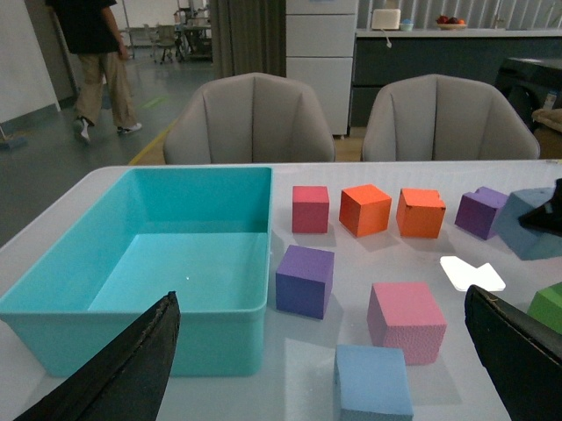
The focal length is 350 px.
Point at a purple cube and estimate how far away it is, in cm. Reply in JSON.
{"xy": [305, 271], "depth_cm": 40.3}
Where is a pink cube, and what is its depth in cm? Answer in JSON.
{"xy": [407, 320], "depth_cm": 33.9}
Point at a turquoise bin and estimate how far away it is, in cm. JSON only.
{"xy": [186, 231], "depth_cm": 59.2}
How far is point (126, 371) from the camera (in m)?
0.072
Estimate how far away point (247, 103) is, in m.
1.042
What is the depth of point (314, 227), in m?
0.580
